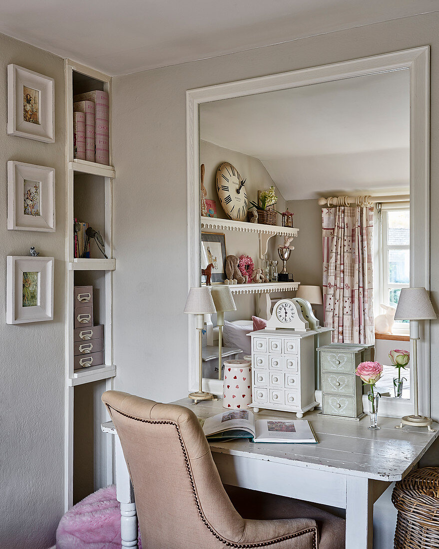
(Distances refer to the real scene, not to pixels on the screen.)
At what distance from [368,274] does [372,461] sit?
0.85 meters

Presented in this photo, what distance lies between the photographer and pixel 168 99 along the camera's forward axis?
2.70 m

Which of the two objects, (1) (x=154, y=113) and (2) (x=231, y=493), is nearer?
(2) (x=231, y=493)

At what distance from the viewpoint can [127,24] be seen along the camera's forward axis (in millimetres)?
2215

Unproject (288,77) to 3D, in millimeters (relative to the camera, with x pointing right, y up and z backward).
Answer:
(313, 887, -2363)

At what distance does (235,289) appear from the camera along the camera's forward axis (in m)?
2.51

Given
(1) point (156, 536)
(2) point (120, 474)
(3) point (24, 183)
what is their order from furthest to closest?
(3) point (24, 183), (2) point (120, 474), (1) point (156, 536)

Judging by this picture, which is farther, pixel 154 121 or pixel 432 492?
pixel 154 121

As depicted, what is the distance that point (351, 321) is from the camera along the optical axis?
7.44 ft

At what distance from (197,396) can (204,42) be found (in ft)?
5.33

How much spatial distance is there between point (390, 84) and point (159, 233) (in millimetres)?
1306

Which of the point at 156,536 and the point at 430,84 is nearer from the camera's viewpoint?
the point at 156,536

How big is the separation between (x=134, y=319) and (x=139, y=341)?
12 centimetres

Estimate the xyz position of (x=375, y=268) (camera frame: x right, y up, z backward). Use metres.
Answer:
(0.66, 0.02, -2.23)

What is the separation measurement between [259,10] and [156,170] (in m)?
0.97

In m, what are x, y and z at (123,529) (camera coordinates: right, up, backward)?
(-0.38, -1.00, -2.06)

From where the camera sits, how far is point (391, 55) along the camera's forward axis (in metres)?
2.14

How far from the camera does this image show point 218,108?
2.56 metres

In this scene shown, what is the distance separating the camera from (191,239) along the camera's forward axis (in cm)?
262

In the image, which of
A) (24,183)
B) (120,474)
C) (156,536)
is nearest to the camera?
(156,536)

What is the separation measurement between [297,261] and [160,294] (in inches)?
30.7

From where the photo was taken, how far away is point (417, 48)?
209cm

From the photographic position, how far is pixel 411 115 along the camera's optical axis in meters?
2.12
